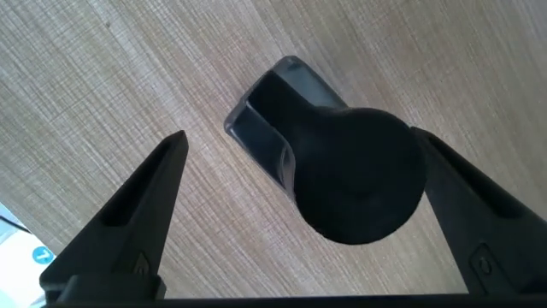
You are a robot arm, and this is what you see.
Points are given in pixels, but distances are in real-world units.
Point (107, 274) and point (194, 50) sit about 0.147 m from each other.
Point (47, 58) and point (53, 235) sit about 0.113 m from each other.
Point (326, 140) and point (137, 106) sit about 0.150 m from each other.
